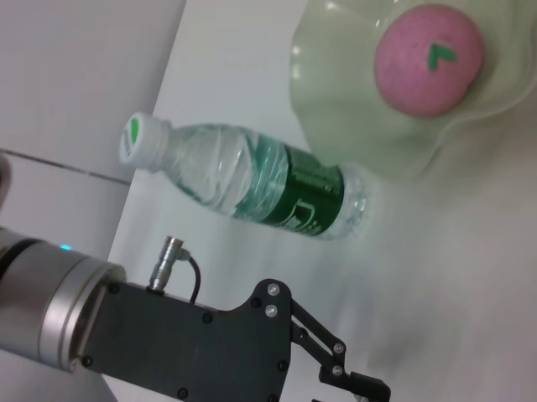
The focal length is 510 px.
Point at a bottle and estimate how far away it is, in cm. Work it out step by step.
Location: (252, 184)
Edges: (229, 215), (256, 133)
Apparent span = √((256 - 229)² + (215 - 133)²) = 86 px
True span ≈ 5.7 cm
Depth = focal length × true span / apparent span = 510 × 5.7 / 86 = 33.8 cm
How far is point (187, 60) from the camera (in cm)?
72.0
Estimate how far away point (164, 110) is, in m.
0.745
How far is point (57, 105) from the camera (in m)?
0.730
